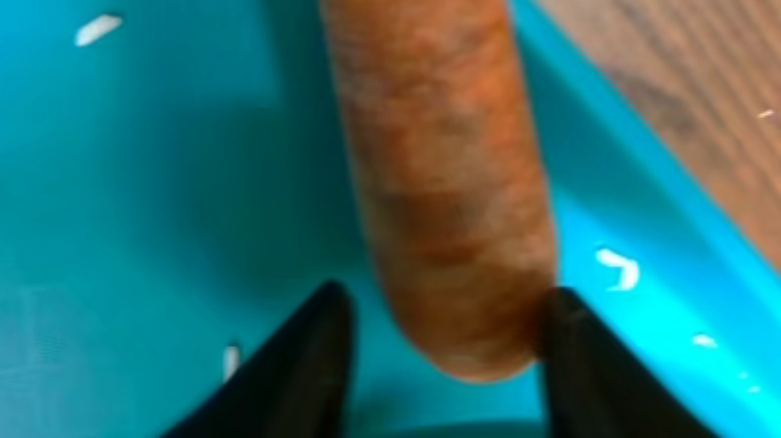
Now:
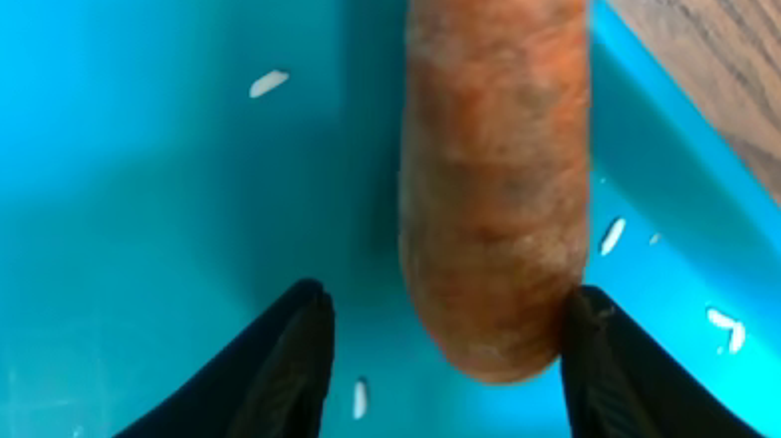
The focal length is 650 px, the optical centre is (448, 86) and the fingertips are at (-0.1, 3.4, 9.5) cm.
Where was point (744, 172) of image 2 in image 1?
[625, 107]
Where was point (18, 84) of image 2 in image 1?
out of view
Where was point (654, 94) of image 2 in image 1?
[538, 41]
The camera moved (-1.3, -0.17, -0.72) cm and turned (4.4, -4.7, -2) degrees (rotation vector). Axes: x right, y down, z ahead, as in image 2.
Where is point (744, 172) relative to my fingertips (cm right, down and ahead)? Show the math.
In image 1: (625, 107)
Lens distortion: small
With the camera's turn undone = (625, 107) rotated by (-4.4, 4.7, 2) degrees = (683, 166)
Shift in x = 683 - 744 = -61 px
Pixels from centre = 683 - 448 = 235 px
Depth = (focal length * move right - pixels from centre * move ahead) / shift = (650 * (-1.3) - 235 * (-0.72)) / (-61) = (-845 - (-169.2)) / (-61) = -675.8 / (-61) = 11.1 cm
Right of the camera = (x - centre x) * depth / focal length = (744 - 448) * 11.1 / 650 = 5.1 cm
Down from the camera = (y - centre y) * depth / focal length = (172 - 86) * 11.1 / 650 = 1.5 cm
From the fingertips = (right, down, depth) - fingertips = (5.1, 1.5, 11.1) - (-0.1, 3.4, 9.5) = (5.2, -1.9, 1.6) cm
Is that point where the fingertips would close? no
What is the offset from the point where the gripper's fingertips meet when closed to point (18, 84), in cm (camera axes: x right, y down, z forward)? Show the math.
In image 1: out of view, so can't triangulate
Estimated depth: about 9.4 cm
Right of the camera = (x - centre x) * depth / focal length = (18 - 448) * 9.4 / 650 = -6.2 cm
Down from the camera = (y - centre y) * depth / focal length = (84 - 86) * 9.4 / 650 = 0.0 cm
From the fingertips = (right, down, depth) - fingertips = (-6.2, 0.0, 9.4) - (-0.1, 3.4, 9.5) = (-6.1, -3.4, -0.1) cm
Is that point where the fingertips would close? no
